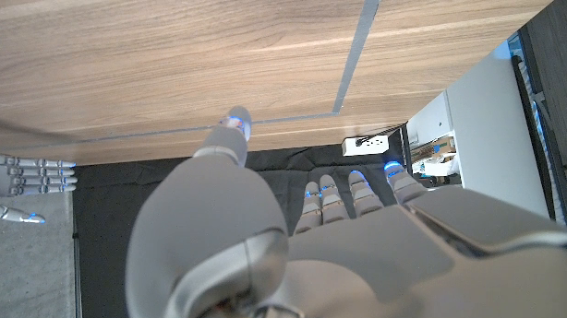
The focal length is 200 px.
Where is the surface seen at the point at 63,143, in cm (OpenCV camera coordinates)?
(-67.7, -4.3, 61.8)

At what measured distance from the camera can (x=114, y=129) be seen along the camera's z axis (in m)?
0.54

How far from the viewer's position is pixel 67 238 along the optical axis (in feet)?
3.21

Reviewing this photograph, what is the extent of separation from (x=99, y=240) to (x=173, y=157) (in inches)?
24.73

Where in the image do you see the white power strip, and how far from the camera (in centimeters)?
(369, 143), 69.8 centimeters

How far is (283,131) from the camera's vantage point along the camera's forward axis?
0.62 meters

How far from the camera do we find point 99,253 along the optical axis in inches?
38.65

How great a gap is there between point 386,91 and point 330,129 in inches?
8.41

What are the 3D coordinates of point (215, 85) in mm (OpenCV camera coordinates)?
(-125, -123, 378)

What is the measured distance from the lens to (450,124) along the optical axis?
4.713ft

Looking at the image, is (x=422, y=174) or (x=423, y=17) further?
(x=422, y=174)

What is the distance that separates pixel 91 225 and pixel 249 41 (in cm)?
125.8

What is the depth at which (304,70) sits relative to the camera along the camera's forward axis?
354mm

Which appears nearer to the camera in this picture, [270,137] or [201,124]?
[201,124]

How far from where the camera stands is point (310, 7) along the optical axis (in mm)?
245

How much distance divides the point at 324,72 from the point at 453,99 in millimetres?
1555

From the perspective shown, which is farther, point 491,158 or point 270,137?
point 491,158

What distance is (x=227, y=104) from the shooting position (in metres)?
0.45
